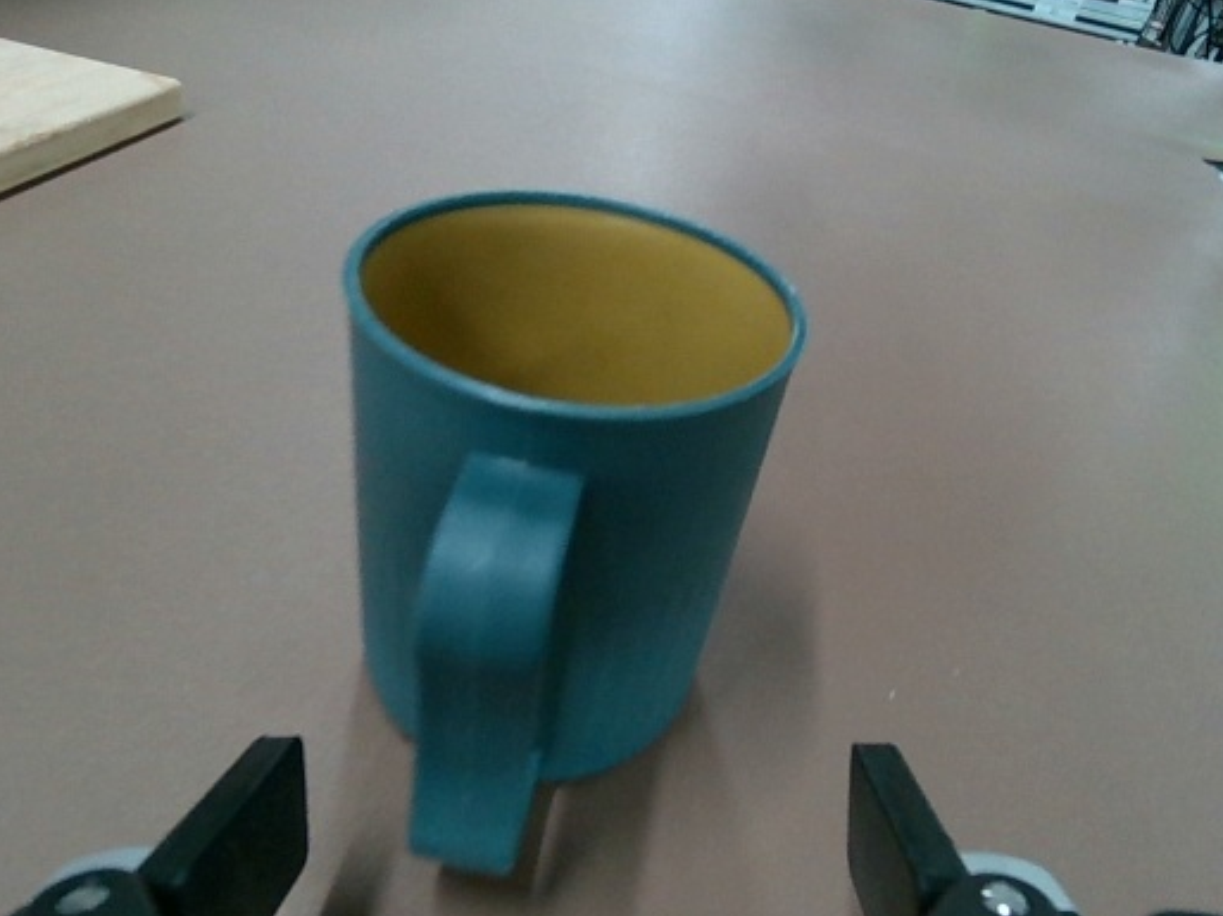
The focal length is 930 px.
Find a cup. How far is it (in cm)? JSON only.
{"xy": [572, 362], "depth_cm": 20.6}
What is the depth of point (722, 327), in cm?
18.7
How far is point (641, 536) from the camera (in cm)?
14.6
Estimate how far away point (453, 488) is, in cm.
13.9
